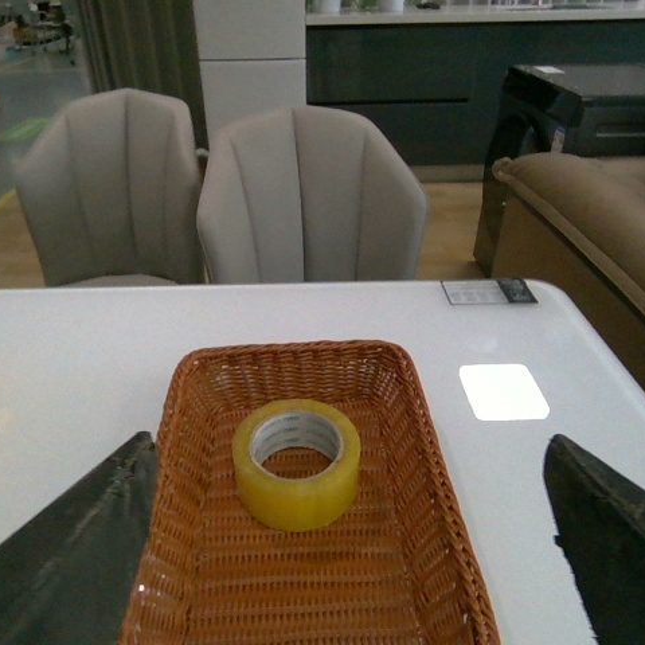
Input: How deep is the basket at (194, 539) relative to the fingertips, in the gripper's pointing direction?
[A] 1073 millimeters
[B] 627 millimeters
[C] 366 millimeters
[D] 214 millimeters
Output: D
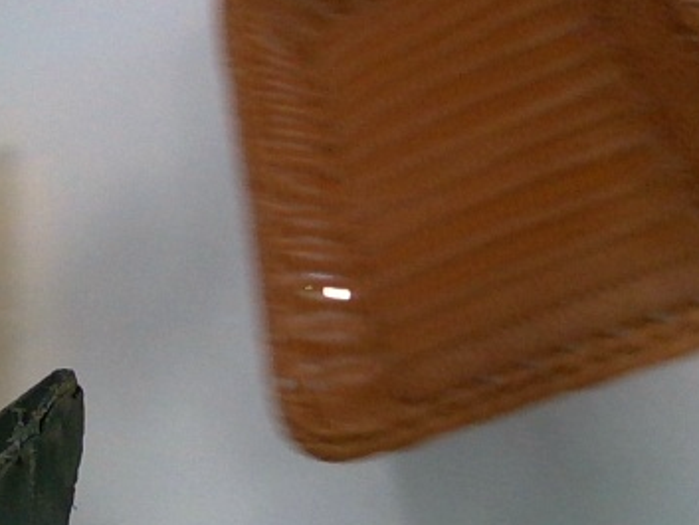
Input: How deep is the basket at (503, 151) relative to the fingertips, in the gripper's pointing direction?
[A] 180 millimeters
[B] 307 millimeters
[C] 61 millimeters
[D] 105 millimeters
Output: B
